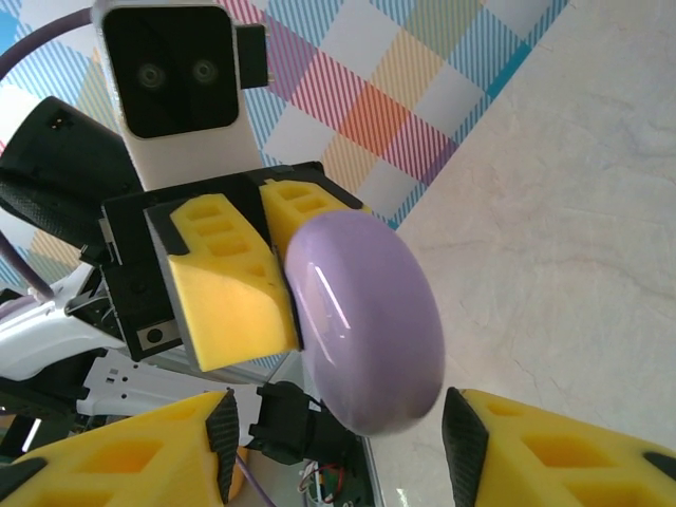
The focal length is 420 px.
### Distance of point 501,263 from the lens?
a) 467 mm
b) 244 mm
a

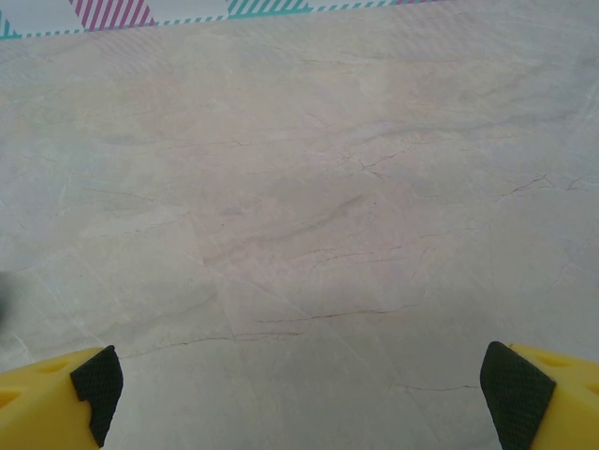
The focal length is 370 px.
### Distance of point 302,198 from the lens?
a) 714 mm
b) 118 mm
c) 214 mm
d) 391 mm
c

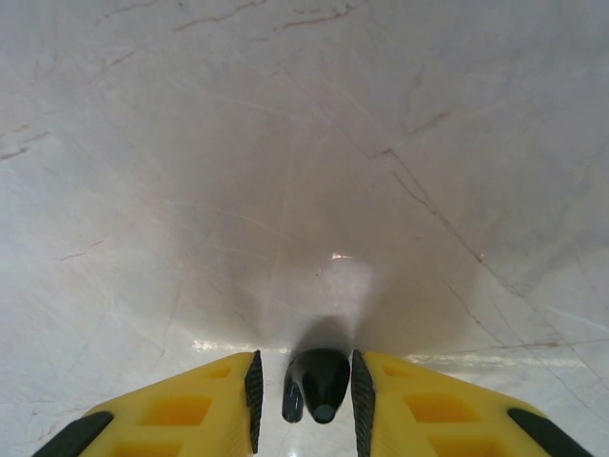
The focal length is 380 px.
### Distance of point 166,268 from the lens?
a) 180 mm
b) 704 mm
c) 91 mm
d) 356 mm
c

